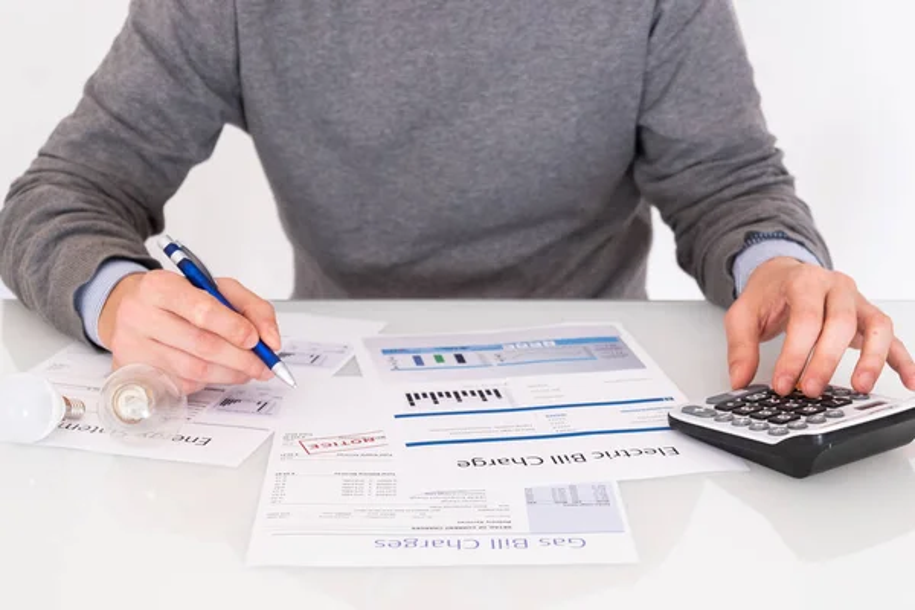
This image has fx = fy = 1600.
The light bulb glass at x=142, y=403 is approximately 5.0 cm in width.
